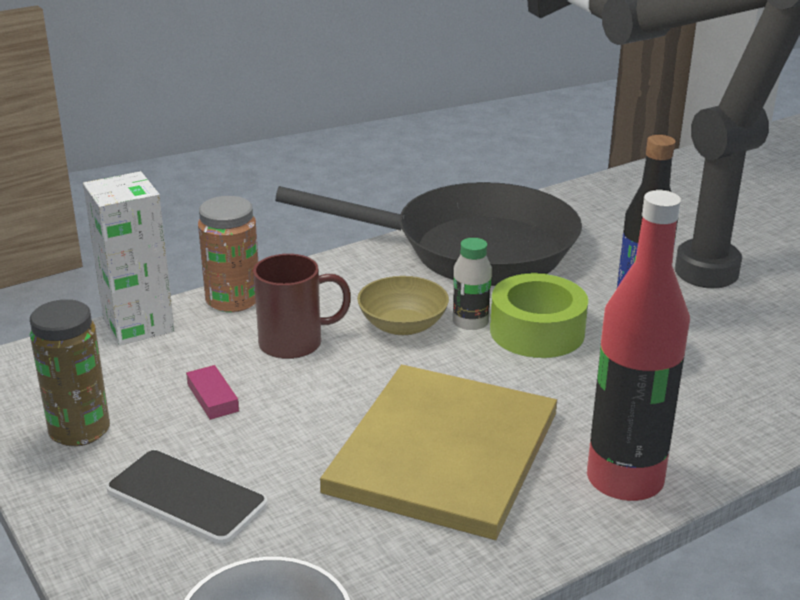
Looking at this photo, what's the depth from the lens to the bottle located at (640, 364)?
3.3 ft
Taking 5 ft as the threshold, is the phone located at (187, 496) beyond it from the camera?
no
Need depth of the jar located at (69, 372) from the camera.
3.6 ft
